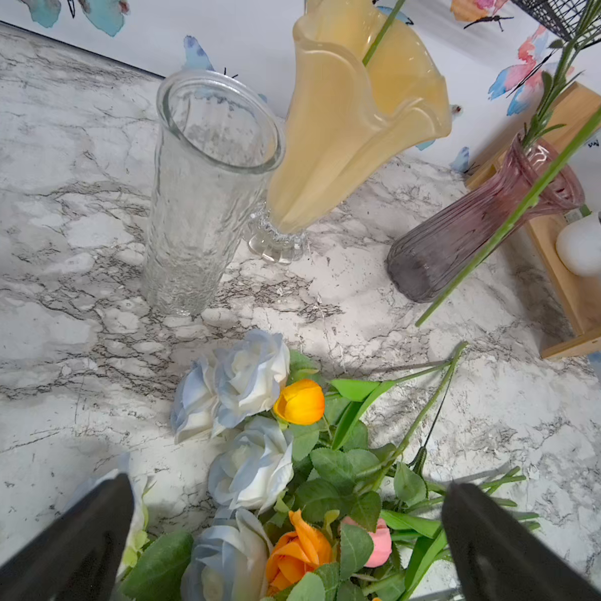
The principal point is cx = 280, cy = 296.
**Question:** camera frame is x right, y down, z forward. where is the orange rose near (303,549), in mm?
**Answer:** (11, 145, 215)

